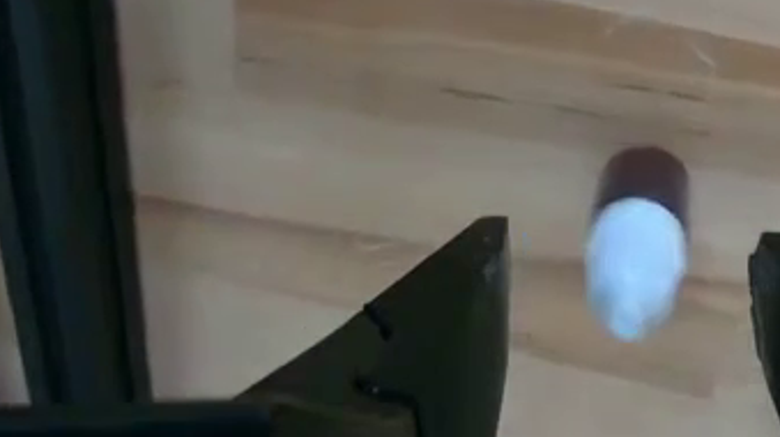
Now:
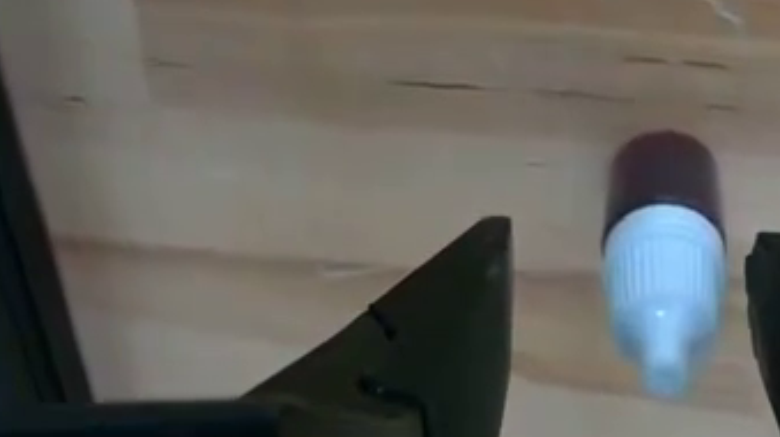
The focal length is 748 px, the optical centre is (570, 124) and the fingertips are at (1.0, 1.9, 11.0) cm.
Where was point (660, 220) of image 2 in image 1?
[638, 220]
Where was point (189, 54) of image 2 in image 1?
[274, 54]
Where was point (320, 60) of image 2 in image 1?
[378, 67]
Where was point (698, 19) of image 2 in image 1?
[681, 59]
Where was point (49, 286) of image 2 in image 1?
[131, 238]
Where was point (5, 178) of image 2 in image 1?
[112, 144]
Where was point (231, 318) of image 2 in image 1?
[277, 278]
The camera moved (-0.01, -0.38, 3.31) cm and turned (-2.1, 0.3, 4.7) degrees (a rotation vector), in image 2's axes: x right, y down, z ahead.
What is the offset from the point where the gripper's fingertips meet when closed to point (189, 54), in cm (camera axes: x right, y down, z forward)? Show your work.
Same point in image 1: (274, 54)
Lens distortion: small
Without the rotation = (274, 54) rotated by (2.1, -0.3, -4.7) degrees = (263, 51)
Disparity in x = 263 - 189 = 74 px
Pixels from centre = 263 - 570 = -307 px
Depth = (focal length * move right - pixels from centre * move ahead) / disparity = (748 * (-0.01) - (-307) * 3.31) / 74 = (-7.48 - (-1016.17)) / 74 = 1008.69 / 74 = 13.6 cm
Right of the camera = (x - centre x) * depth / focal length = (189 - 570) * 13.6 / 748 = -6.9 cm
Down from the camera = (y - centre y) * depth / focal length = (54 - 124) * 13.6 / 748 = -1.3 cm
Offset = (right, down, depth) - fingertips = (-6.9, -1.3, 13.6) - (1.0, 1.9, 11.0) = (-7.9, -3.2, 2.6) cm
Is that point where the fingertips would close? no
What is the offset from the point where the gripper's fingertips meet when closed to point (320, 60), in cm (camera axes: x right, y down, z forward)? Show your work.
Same point in image 1: (378, 67)
Lens distortion: small
Without the rotation = (378, 67) rotated by (2.1, -0.3, -4.7) degrees = (368, 55)
Disparity in x = 368 - 320 = 48 px
Pixels from centre = 368 - 570 = -202 px
Depth = (focal length * move right - pixels from centre * move ahead) / disparity = (748 * (-0.01) - (-202) * 3.31) / 48 = (-7.48 - (-668.62)) / 48 = 661.14 / 48 = 13.8 cm
Right of the camera = (x - centre x) * depth / focal length = (320 - 570) * 13.8 / 748 = -4.6 cm
Down from the camera = (y - centre y) * depth / focal length = (60 - 124) * 13.8 / 748 = -1.2 cm
Offset = (right, down, depth) - fingertips = (-4.6, -1.2, 13.8) - (1.0, 1.9, 11.0) = (-5.6, -3.1, 2.8) cm
Is that point where the fingertips would close? no
